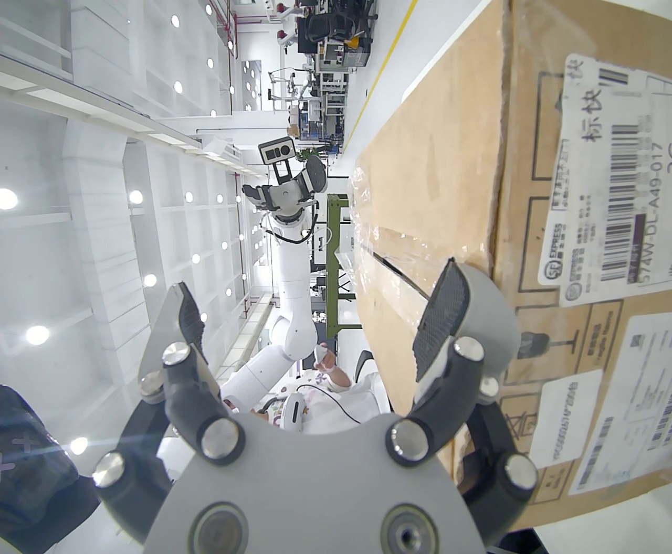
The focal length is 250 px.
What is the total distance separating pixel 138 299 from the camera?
4.523 m

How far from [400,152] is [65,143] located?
530.7 cm

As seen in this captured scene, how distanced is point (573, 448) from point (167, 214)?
618.2cm

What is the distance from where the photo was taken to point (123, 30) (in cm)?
360.2

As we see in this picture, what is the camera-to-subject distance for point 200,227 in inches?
239.16

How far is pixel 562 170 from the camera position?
74mm

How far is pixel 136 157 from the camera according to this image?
4.443 metres

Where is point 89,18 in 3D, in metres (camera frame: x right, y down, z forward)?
(-3.422, -3.555, 3.085)

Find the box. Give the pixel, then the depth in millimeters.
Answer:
[446,158], 104 millimeters

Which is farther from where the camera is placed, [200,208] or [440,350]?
[200,208]

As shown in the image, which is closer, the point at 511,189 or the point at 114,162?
the point at 511,189

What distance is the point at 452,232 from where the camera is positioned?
103mm

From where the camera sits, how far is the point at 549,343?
0.290ft

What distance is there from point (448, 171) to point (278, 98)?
7266 millimetres

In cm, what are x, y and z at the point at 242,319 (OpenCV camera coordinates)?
(-245.9, 157.3, 721.1)

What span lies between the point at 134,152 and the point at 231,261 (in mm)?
3458

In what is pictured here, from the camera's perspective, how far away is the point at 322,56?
3.894 m

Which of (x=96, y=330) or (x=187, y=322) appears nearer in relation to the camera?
(x=187, y=322)
